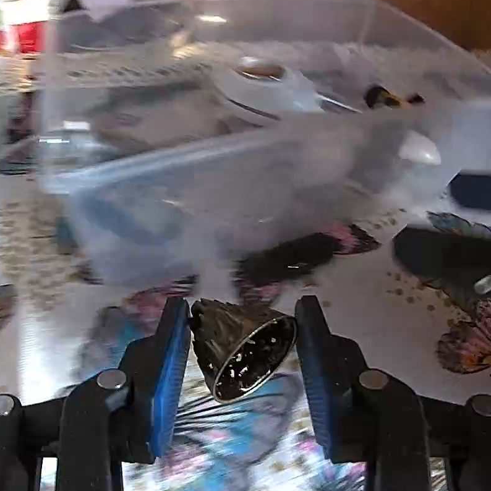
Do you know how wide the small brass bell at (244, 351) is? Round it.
0.03 m
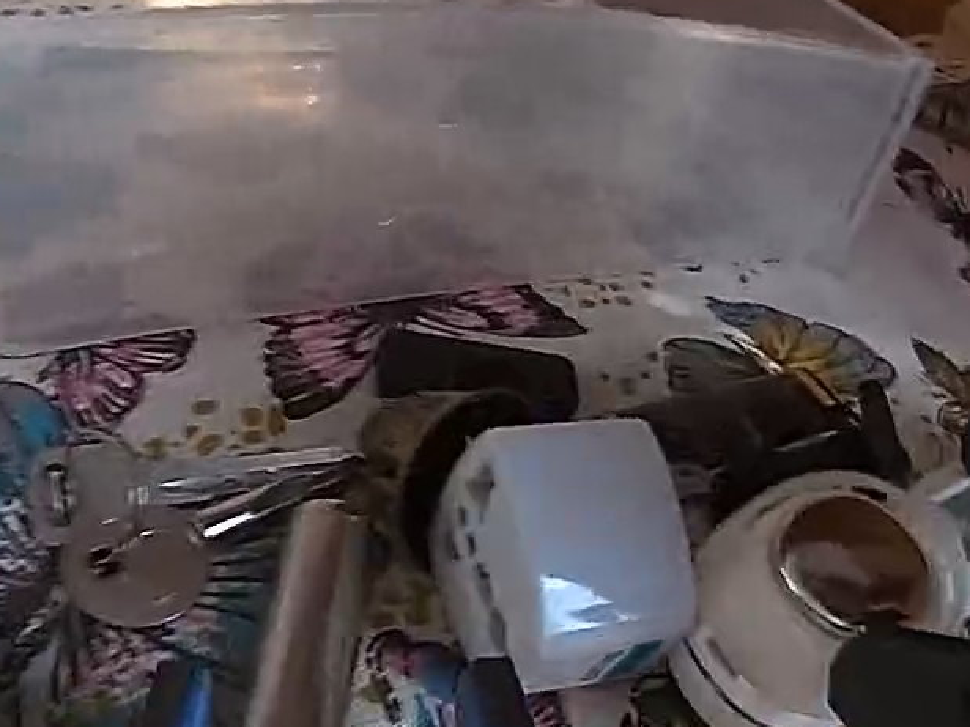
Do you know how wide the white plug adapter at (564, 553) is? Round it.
0.04 m
